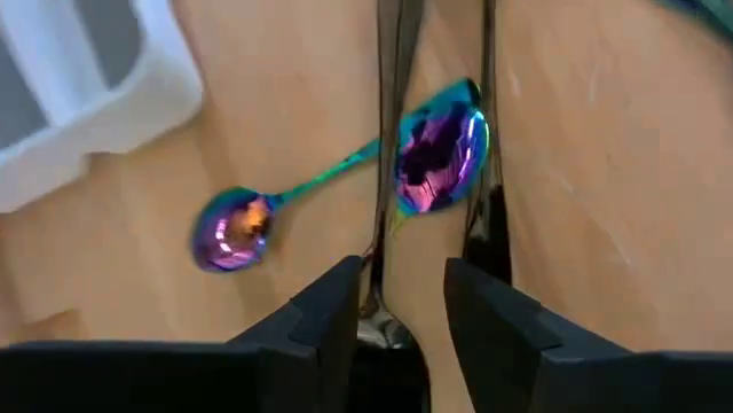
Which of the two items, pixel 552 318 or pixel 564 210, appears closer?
pixel 552 318

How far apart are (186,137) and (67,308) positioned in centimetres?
9.3

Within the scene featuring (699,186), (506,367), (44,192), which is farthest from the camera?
(44,192)

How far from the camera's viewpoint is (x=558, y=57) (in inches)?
5.91

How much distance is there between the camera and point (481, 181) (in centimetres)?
14.8

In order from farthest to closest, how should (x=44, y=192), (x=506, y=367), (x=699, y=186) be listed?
(x=44, y=192) → (x=699, y=186) → (x=506, y=367)

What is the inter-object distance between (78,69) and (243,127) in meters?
0.083

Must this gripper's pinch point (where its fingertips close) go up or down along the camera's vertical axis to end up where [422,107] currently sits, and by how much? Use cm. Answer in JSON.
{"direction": "up", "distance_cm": 6.1}

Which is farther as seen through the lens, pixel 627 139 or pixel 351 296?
pixel 627 139

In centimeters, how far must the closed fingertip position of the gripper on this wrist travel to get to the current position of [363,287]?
4.2

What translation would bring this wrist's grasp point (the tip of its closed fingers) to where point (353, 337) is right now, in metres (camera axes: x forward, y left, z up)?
(-0.020, 0.014, -0.011)

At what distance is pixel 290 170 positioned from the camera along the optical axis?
158 mm

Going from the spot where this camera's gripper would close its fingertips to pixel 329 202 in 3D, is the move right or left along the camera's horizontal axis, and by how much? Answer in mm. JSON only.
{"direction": "left", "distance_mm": 27}

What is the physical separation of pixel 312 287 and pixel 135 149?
13.6cm

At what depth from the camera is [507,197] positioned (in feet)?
0.481

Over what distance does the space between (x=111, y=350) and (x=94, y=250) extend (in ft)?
0.537

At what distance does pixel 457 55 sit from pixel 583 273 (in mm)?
101

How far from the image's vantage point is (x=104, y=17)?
172 mm

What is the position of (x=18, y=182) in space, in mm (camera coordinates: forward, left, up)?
(140, 134, 11)

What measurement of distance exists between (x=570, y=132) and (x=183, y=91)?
6.00 inches

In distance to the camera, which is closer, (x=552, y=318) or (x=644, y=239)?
(x=552, y=318)

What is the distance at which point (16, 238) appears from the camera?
17.1 cm

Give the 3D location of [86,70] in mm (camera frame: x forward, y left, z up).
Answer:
(170, 131, 65)

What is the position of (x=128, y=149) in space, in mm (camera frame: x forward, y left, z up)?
(159, 104, 26)

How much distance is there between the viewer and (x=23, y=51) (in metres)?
0.153

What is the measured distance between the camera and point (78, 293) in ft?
0.537

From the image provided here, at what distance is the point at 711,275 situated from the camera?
0.135m
